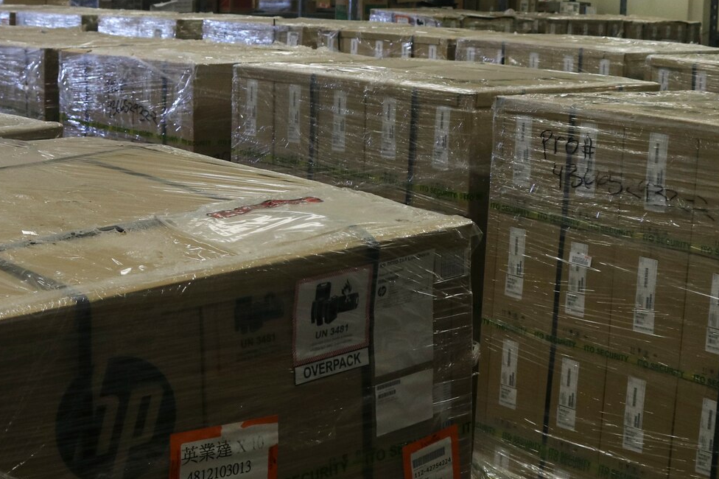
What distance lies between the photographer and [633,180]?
3129mm

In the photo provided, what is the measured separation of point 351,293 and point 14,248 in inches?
18.1

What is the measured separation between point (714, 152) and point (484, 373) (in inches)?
39.9

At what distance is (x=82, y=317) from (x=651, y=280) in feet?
6.63

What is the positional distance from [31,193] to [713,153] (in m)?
1.71

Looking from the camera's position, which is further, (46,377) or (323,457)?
(323,457)

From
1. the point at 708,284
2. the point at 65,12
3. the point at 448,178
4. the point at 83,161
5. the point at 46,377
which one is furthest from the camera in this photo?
the point at 65,12

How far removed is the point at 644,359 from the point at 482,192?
72 centimetres

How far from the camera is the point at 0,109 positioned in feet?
15.9

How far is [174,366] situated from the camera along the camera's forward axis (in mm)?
1497

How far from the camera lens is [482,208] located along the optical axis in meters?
3.57

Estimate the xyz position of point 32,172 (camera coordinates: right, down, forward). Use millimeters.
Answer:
(-579, -118, 2159)

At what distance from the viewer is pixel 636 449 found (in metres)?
3.21

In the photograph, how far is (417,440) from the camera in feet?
5.83

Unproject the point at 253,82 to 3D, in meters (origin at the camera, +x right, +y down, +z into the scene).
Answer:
(-0.35, -0.52, 4.03)

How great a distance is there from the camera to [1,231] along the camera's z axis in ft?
5.71

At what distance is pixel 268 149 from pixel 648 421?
1.58 m

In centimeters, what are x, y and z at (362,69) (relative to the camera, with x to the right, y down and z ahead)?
(1, -57, 405)

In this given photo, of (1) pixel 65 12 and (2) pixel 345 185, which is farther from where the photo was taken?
(1) pixel 65 12

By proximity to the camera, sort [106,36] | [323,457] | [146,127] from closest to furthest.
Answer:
[323,457] → [146,127] → [106,36]

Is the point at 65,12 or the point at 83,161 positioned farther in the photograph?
the point at 65,12

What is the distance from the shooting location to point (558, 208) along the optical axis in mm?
3300

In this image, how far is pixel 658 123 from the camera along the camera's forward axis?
306 centimetres
